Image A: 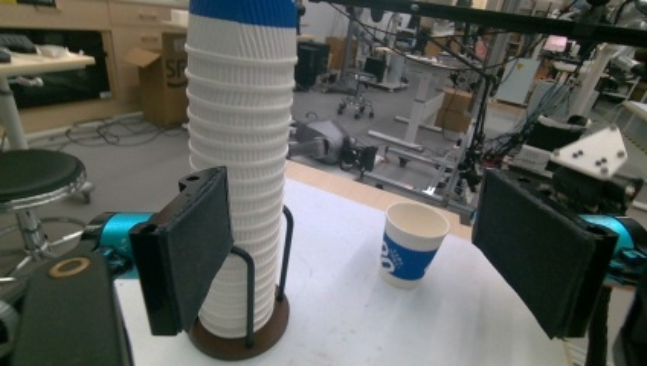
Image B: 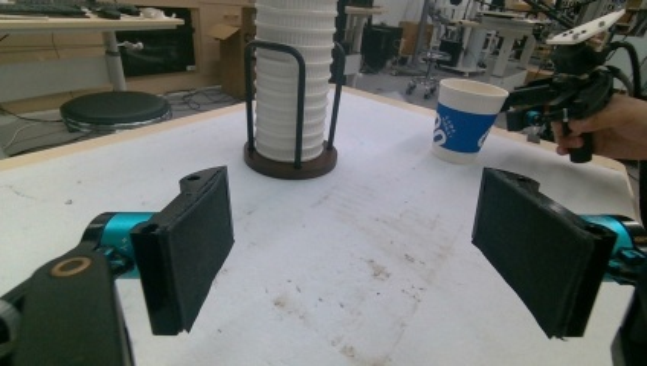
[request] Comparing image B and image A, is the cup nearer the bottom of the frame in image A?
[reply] yes
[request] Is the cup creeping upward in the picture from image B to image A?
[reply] no
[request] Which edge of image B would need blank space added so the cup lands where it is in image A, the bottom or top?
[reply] top
